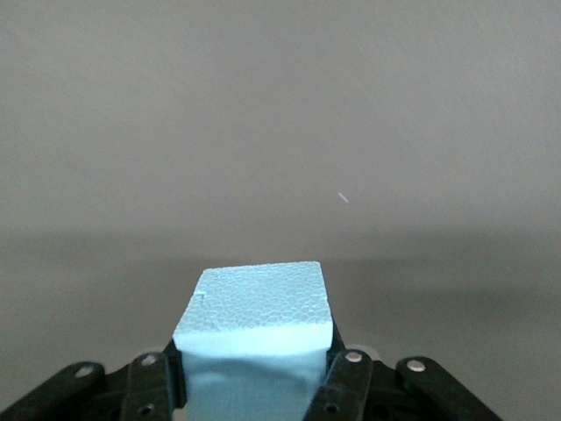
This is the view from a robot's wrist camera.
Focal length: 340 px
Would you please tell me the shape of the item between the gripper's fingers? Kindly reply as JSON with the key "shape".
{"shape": "rectangular block"}

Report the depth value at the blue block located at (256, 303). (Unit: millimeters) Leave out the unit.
135

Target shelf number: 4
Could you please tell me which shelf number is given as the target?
Shelf 4

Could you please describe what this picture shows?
A light blue, foam-like block is held between the black fingers of a gripper in front of a plain grey surface.

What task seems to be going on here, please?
Gripping or moving an object

